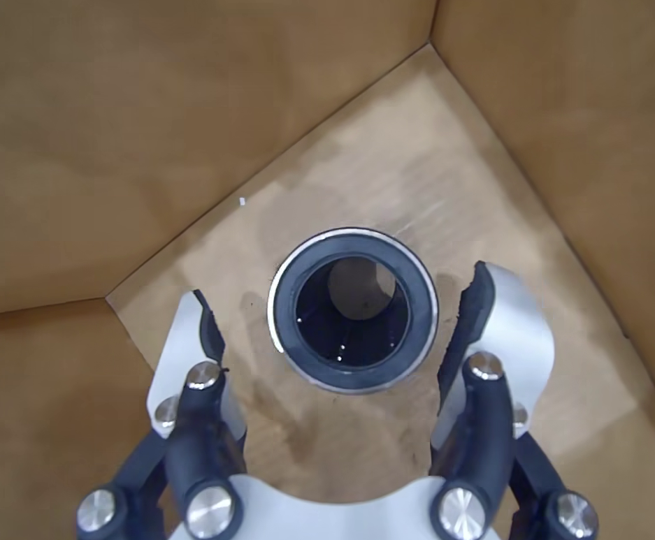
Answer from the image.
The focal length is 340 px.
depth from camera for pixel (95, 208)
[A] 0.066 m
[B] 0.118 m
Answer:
[B] 0.118 m
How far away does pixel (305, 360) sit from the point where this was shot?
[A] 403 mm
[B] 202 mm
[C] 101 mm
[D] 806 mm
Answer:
[C] 101 mm
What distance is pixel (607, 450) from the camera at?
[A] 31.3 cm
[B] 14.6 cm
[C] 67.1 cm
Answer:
[B] 14.6 cm
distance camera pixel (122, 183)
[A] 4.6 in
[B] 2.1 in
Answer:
[A] 4.6 in
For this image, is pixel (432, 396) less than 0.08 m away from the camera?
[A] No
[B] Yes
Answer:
[A] No
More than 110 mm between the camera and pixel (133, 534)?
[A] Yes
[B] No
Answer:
[B] No
